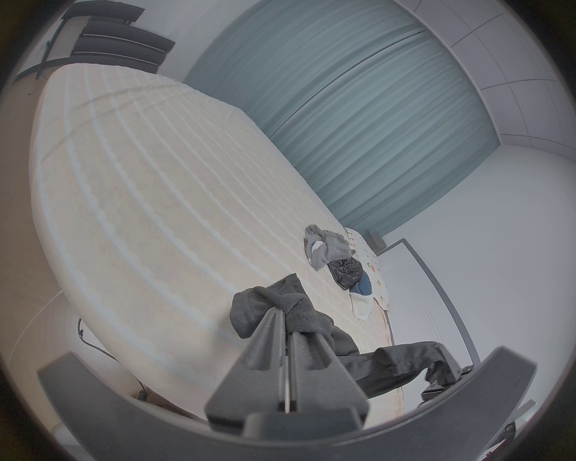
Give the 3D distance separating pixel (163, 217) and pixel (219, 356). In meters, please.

around 0.242 meters

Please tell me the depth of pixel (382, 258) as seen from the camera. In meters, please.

around 1.366 meters

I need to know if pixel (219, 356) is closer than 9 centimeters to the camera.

no

